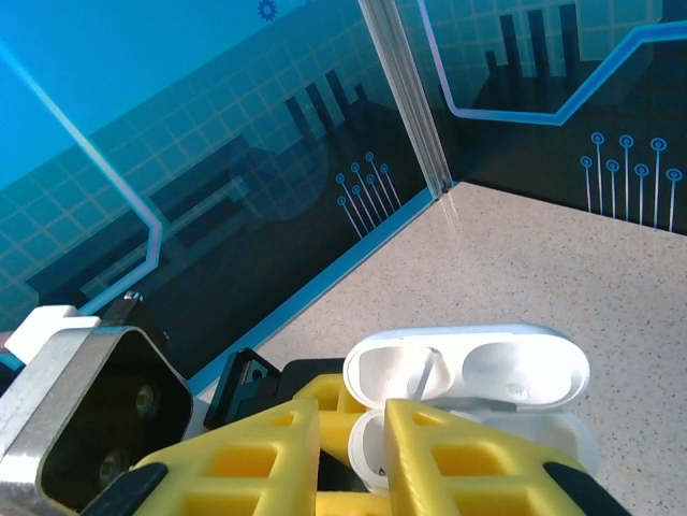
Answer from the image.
| nearer to lens (the point at <83, 85> / the point at <280, 218>) | The point at <83, 85> |
| relative depth the point at <213, 337> wrt the point at <11, 241> | 0.200 m |
| the point at <177, 192> depth (from camera) | 0.652 m |
| the point at <269, 152> observed depth | 0.705 m |
| distance the point at <207, 341> to the point at <11, 241> | 0.330 m |
